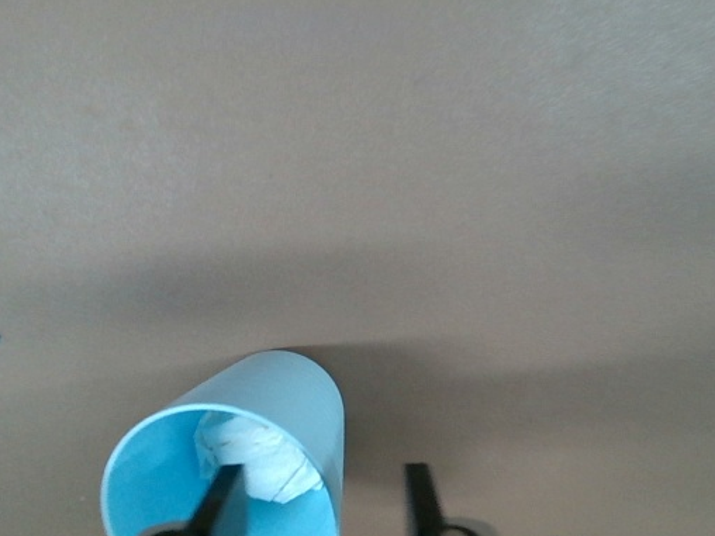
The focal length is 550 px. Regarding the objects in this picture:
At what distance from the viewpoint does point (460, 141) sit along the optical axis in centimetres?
21.1

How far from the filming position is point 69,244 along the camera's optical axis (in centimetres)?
23.4

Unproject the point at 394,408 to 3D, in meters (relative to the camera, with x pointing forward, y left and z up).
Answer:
(0.233, -0.016, -0.061)

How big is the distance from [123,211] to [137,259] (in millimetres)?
21

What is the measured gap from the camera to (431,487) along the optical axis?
139 mm

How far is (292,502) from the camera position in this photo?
0.210 m

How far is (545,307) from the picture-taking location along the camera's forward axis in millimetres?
219

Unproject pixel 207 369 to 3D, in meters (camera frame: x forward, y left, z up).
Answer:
(0.237, 0.066, -0.045)

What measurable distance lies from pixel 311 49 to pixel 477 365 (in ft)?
0.466

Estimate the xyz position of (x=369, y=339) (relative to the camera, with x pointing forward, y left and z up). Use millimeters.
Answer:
(229, -5, -30)

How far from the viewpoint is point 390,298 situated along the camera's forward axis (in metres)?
0.225

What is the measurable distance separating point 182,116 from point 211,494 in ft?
0.489

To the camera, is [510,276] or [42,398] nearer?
[510,276]

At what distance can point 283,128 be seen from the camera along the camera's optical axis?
0.217 meters

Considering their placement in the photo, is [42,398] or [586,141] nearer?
[586,141]

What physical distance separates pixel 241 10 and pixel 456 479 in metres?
0.212

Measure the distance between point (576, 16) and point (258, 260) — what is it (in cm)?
15.2

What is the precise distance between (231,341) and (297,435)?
9.0 cm

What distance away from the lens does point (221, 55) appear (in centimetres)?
21.5

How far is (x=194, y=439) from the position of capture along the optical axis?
8.55 inches
